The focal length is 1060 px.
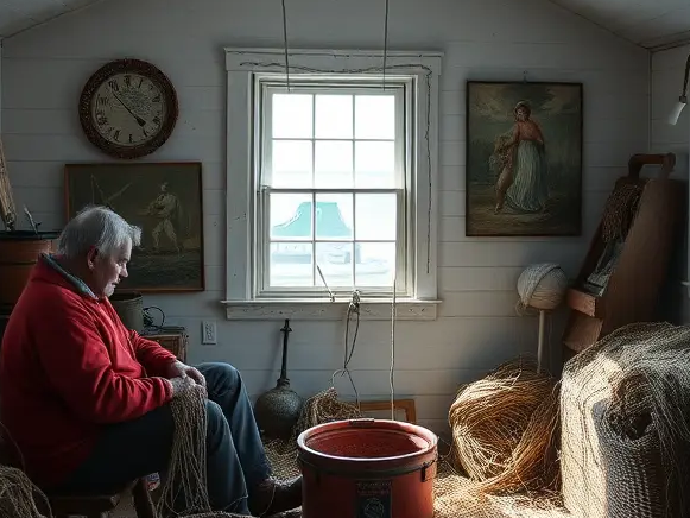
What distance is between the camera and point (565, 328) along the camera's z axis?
5.46 metres

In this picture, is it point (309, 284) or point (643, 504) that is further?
point (309, 284)

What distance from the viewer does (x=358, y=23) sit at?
5334 millimetres

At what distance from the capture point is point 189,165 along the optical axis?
17.3ft

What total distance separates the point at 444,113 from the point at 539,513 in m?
2.02

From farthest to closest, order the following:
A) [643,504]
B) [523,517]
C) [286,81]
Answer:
[286,81] → [523,517] → [643,504]

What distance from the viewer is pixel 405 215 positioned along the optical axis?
5.50 metres

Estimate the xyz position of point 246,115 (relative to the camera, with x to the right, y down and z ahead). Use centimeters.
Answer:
(-49, -72, 530)

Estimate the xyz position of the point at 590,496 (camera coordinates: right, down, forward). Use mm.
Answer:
(993, 952, 4340)

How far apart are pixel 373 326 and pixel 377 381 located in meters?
0.29

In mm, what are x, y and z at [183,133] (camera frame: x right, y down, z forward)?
(-801, -625, 5288)

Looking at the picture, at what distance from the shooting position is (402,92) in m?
5.47

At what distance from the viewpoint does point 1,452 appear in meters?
3.60

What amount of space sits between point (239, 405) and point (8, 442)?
0.86 metres

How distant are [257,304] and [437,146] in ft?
3.99

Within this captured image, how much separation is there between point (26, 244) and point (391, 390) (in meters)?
1.97

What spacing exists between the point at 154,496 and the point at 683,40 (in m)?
3.17

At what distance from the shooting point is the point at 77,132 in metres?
5.24

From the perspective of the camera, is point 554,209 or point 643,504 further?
point 554,209

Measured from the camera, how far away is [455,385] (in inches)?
218

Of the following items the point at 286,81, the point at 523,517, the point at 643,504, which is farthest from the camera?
the point at 286,81

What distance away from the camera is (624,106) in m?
5.47
